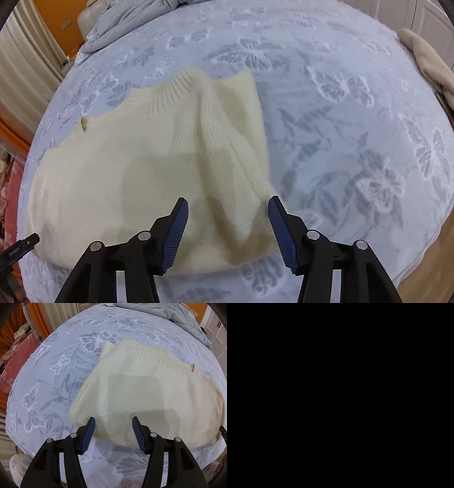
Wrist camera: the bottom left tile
[INFO] dist point (x=160, y=350) to the cream knitted sweater at (x=141, y=388): 0.175 m
[INFO] range point (x=109, y=406) to the blue-grey butterfly-print cover at (x=63, y=367): 0.170 m
[INFO] camera depth of the cream knitted sweater at (x=141, y=388): 0.151 m
